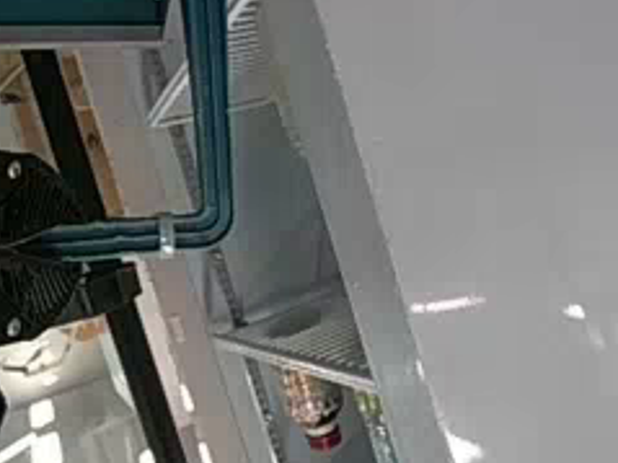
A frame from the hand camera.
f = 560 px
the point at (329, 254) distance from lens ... 0.81 metres
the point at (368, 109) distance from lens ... 0.24 metres
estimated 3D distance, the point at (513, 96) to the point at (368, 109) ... 0.08 metres
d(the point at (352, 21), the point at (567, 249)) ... 0.15 metres
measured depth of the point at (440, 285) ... 0.25 metres
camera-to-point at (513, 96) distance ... 0.28 metres
